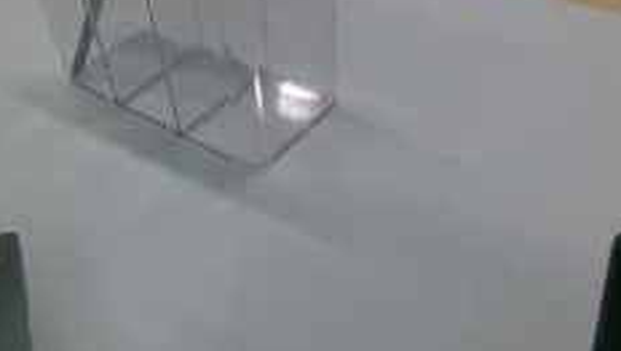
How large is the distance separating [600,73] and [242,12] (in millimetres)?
166

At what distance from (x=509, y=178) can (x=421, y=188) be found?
32mm

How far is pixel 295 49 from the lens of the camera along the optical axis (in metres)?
0.22

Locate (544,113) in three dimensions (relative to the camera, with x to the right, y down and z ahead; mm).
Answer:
(94, -24, 248)

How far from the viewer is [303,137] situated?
243mm

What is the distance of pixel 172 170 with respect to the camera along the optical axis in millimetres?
232

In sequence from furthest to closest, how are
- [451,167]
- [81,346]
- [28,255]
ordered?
1. [451,167]
2. [28,255]
3. [81,346]

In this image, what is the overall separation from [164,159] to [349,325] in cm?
10.8

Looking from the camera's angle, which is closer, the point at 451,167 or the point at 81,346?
the point at 81,346

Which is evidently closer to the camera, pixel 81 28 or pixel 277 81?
pixel 277 81

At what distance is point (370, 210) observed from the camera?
212mm

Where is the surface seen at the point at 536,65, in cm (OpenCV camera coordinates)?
(9.9, -4.8, 27.2)

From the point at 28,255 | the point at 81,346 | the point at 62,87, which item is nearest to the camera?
the point at 81,346

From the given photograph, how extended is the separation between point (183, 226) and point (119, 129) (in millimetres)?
71

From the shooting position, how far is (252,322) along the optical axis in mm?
178

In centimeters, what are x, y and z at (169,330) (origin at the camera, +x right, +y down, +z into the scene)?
(-4.4, 4.9, 17.6)

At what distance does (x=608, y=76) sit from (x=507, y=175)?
81 mm

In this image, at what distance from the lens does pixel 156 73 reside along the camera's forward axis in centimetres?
23.0

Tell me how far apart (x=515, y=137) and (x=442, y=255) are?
6.9 cm

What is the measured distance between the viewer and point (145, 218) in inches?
8.37

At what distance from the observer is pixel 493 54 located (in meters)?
0.28

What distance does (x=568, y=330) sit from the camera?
174 mm

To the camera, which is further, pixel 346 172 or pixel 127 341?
pixel 346 172
